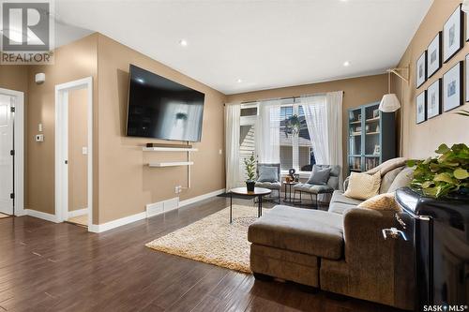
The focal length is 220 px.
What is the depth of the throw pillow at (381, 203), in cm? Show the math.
Edges: (357, 206), (398, 206)
Real span ≈ 28.1 cm
Span in pixels = 398 − 357 = 41 px
Depth = focal length × real span ÷ span in pixels = 220 × 28.1 ÷ 41 = 150.8 cm
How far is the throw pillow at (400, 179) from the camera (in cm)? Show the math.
Edges: (408, 167), (393, 192)
Real span ≈ 31.3 cm
Span in pixels = √((408 − 393)² + (192 − 167)²) = 29 px
Depth = focal length × real span ÷ span in pixels = 220 × 31.3 ÷ 29 = 237.4 cm
